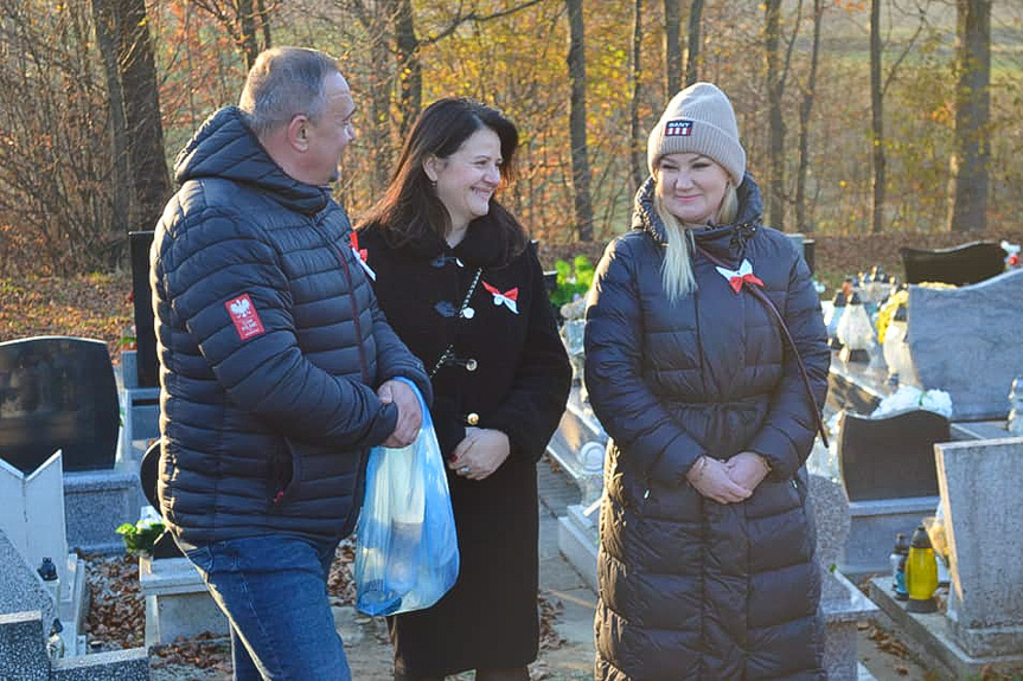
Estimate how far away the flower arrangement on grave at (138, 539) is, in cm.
573.8
